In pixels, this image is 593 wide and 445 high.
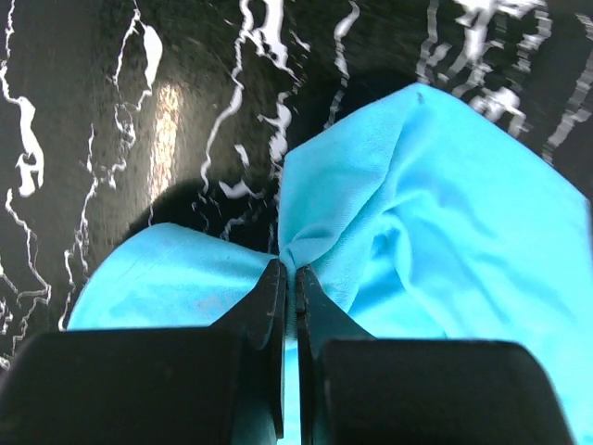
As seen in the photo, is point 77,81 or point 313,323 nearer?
point 313,323

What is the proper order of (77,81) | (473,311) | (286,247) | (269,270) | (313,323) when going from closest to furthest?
(313,323)
(269,270)
(286,247)
(77,81)
(473,311)

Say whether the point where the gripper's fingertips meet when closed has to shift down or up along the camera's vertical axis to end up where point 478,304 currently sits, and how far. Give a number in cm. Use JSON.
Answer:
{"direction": "down", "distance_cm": 3.1}

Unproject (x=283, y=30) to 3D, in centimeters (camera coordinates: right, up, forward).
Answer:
(-0.7, 9.4, 17.3)

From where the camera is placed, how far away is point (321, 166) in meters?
0.169

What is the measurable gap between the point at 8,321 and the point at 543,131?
1.129 ft

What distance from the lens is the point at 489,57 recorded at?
0.184 m

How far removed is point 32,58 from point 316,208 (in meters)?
0.152

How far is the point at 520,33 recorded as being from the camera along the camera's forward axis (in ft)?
0.592

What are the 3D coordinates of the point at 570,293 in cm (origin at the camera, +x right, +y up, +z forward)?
(17.5, -4.3, 22.9)

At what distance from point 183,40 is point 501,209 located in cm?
19.7

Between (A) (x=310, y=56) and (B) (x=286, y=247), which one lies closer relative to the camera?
(B) (x=286, y=247)

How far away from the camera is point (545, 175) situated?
20.7cm

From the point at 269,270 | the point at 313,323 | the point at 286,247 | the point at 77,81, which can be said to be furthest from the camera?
the point at 77,81

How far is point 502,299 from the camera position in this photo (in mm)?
230

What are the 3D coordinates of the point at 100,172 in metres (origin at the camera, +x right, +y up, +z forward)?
(-0.107, 0.029, 0.194)

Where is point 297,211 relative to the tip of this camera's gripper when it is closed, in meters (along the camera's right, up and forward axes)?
(0.002, 0.026, 0.020)

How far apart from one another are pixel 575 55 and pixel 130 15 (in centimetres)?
22.4

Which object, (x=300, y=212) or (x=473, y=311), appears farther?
(x=473, y=311)

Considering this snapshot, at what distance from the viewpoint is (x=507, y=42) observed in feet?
0.596

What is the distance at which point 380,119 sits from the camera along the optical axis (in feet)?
0.566

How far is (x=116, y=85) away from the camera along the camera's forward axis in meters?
0.177

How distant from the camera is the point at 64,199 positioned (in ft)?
0.653

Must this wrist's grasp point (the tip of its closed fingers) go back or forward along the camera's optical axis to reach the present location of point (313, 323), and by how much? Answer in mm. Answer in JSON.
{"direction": "back", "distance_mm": 64}

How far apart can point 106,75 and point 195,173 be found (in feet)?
0.208

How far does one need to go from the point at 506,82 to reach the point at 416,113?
0.054 metres

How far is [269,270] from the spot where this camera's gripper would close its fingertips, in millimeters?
20
